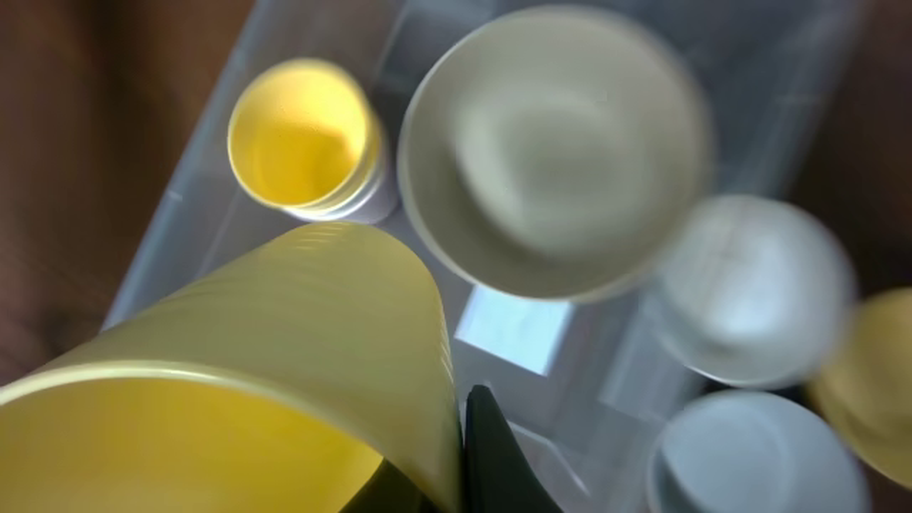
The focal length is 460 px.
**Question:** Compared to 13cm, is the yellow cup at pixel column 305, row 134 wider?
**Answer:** nope

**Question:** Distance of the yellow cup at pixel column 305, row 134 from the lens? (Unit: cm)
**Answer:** 28.8cm

